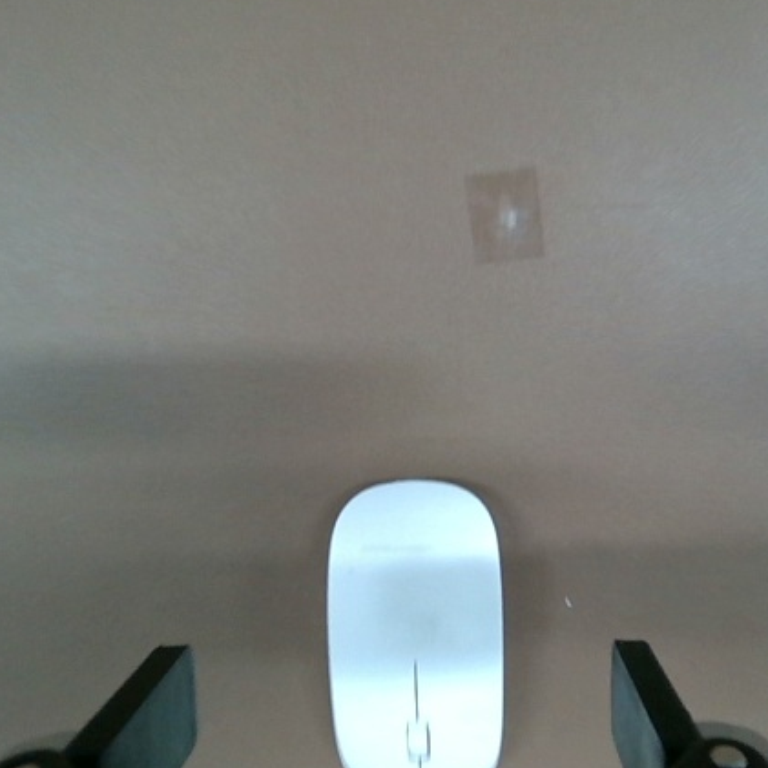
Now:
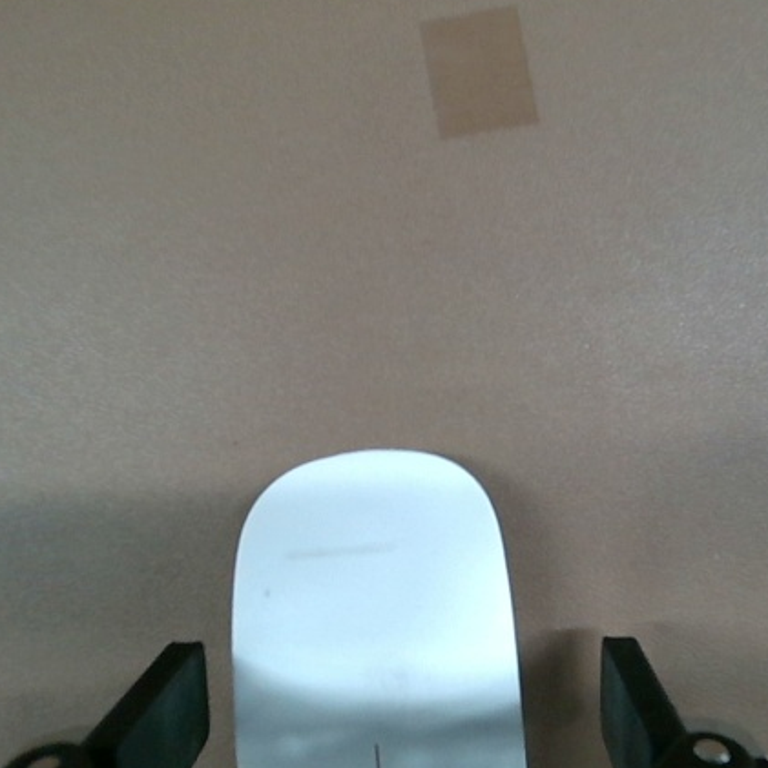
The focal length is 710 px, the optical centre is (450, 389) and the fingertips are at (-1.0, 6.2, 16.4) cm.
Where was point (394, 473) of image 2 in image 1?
[432, 497]
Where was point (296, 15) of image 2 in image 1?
[375, 164]
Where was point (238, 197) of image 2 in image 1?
[327, 295]
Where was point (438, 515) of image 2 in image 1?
[459, 530]
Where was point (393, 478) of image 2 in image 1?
[430, 501]
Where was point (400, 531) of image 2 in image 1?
[435, 539]
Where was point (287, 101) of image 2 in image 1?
[367, 228]
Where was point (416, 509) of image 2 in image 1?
[444, 521]
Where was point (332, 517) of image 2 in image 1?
[392, 522]
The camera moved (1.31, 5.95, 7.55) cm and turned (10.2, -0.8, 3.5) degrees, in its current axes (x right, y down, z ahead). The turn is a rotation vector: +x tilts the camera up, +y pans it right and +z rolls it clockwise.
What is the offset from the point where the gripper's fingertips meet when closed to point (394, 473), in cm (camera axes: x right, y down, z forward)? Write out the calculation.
Same point in image 1: (432, 497)
Lens distortion: small
With the camera's turn undone = (432, 497) rotated by (-10.2, 0.8, -3.5) degrees = (452, 632)
Parallax in y = 632 − 473 = 159 px
Pixels from centre = 632 − 389 = 243 px
Depth = (focal length × move down − pixels from centre × move ahead) / parallax = (710 × 5.95 − 243 × 7.55) / 159 = (4224.5 − 1834.65) / 159 = 2389.85 / 159 = 15.0 cm
Right of the camera = (x − centre x) × depth / focal length = (394 − 450) × 15.0 / 710 = -1.2 cm
Down from the camera = (y − centre y) × depth / focal length = (473 − 389) × 15.0 / 710 = 1.8 cm
Offset = (right, down, depth) − fingertips = (-1.2, 1.8, 15.0) − (-1.0, 6.2, 16.4) = (-0.2, -4.4, -1.4) cm
Is that point where the fingertips would close? no
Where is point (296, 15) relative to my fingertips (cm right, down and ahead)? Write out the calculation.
Same point in image 1: (375, 164)
Lens distortion: small
With the camera's turn undone = (375, 164) rotated by (-10.2, 0.8, -3.5) degrees = (378, 302)
Parallax in y = 302 − 15 = 287 px
Pixels from centre = 302 − 389 = -87 px
Depth = (focal length × move down − pixels from centre × move ahead) / parallax = (710 × 5.95 − (-87) × 7.55) / 287 = (4224.5 − (-656.85)) / 287 = 4881.35 / 287 = 17.0 cm
Right of the camera = (x − centre x) × depth / focal length = (296 − 450) × 17.0 / 710 = -3.7 cm
Down from the camera = (y − centre y) × depth / focal length = (15 − 389) × 17.0 / 710 = -9.0 cm
Offset = (right, down, depth) − fingertips = (-3.7, -9.0, 17.0) − (-1.0, 6.2, 16.4) = (-2.7, -15.2, 0.6) cm
Is that point where the fingertips would close? no
